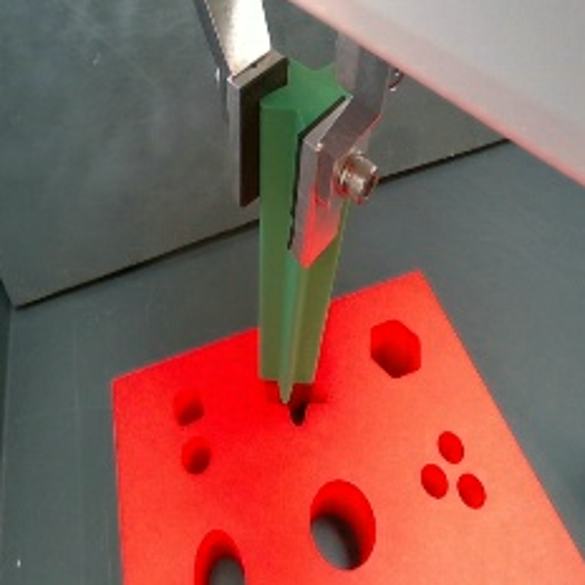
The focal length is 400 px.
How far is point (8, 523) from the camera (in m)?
0.265
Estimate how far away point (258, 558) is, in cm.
20.5
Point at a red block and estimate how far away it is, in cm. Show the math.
Pixel: (399, 440)
Edge pixels: (117, 442), (515, 442)
Span in pixels = 515 - 117 = 398 px
Physical span ≈ 23.6 cm
Distance = focal length · physical span / span in pixels = 400 · 23.6 / 398 = 23.7 cm
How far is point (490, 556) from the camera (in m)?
0.201
